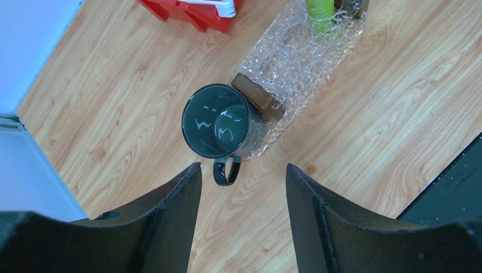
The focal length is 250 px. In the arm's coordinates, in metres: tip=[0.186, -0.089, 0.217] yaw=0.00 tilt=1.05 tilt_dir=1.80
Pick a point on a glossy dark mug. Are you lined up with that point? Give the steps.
Glossy dark mug: pixel (223, 121)
Where the gripper would land if it went straight down: (298, 167)
Gap right in the image ≈ -0.109 m
Gap up in the image ≈ 0.068 m
Image right, in the arm's axes = (cos(yaw), sin(yaw)) = (cos(0.00), sin(0.00)) = (1.000, 0.000)
Image up, in the arm's axes = (-sin(yaw), cos(yaw)) = (0.000, 1.000)
Move = gap right × image right + gap up × image up = -0.109 × (1.000, 0.000) + 0.068 × (0.000, 1.000) = (-0.109, 0.068) m
New position = tip + move = (0.186, -0.089) + (-0.109, 0.068) = (0.077, -0.021) m
Distance to move = √((-0.109)² + 0.068²) = 0.128 m
Lined up (within 0.02 m)? 0.128 ≥ 0.02, so no
